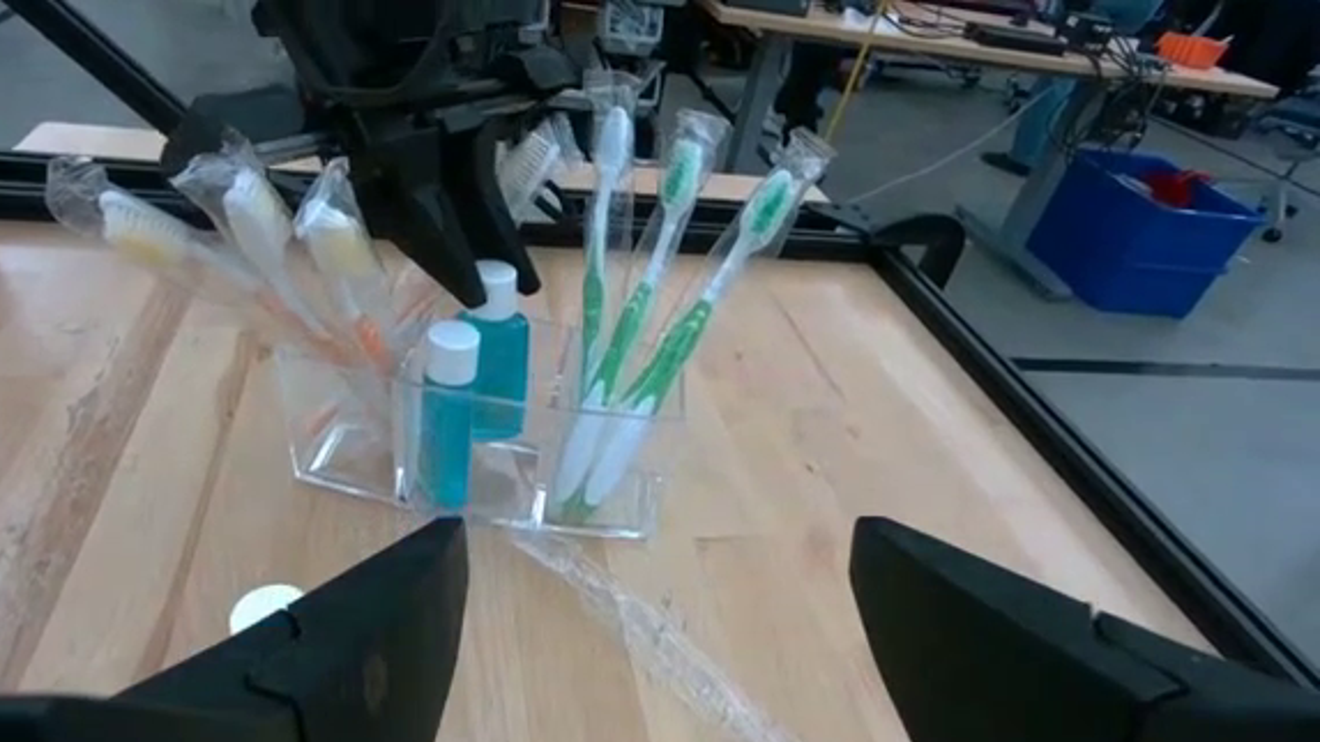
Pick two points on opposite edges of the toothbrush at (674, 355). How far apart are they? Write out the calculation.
Physical span ≈ 18.3 cm
Opposite edges: (574, 513), (791, 173)
Span in the image = √((791 - 574)² + (513 - 173)²) = 403 px
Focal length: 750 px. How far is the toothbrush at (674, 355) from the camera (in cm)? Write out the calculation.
Depth = focal length × physical span / span in the image = 750 × 18.3 / 403 = 34.1 cm
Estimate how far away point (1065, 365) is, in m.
2.231
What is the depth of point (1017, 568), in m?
0.388
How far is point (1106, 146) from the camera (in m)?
2.590
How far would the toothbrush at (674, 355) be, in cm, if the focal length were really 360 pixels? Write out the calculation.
Depth = focal length × physical span / span in the image = 360 × 18.3 / 403 = 16.3 cm
